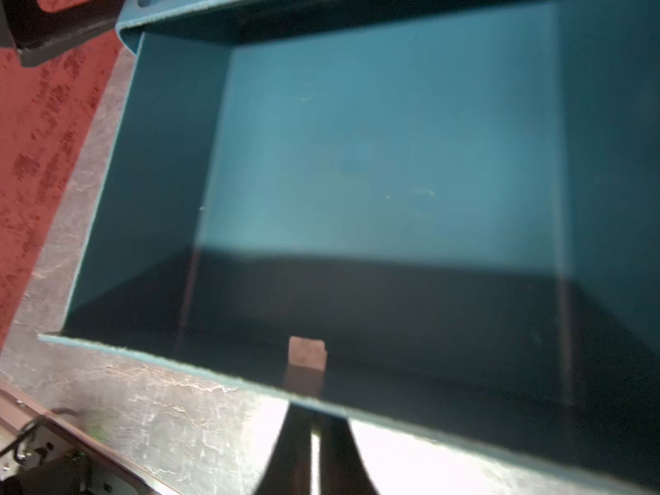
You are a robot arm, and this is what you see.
Question: I want to know how far the open drawer at [160, 171] is from the camera.
[A] 6.2 cm [B] 27.5 cm [C] 13.0 cm
Answer: C

Question: I want to know how far the spot at [514, 242] is from the camera.
[A] 11.6 cm [B] 1.6 cm [C] 6.0 cm [D] 3.1 cm
Answer: A

Question: I want to know how far the spot at [366, 455] is from the camera.
[A] 12.0 cm [B] 22.1 cm [C] 40.7 cm [D] 6.5 cm
Answer: D

Question: I want to know how far the spot at [195, 408] is from the camera.
[A] 30.2 cm [B] 51.0 cm
Answer: A

Question: I want to know how far the spot at [312, 60] is from the camera.
[A] 31.3 cm [B] 15.3 cm
Answer: B

Question: I want to know how far the spot at [217, 71] is from the camera.
[A] 10.1 cm [B] 15.6 cm
Answer: B

Question: Would you say the spot at [516, 297] is behind the spot at [63, 359], depth-wise, from the camera's view?
[A] No [B] Yes
Answer: A

Question: What is the Euclidean distance between the spot at [63, 359] and the spot at [312, 60]?
[A] 49.0 cm [B] 68.8 cm
Answer: A

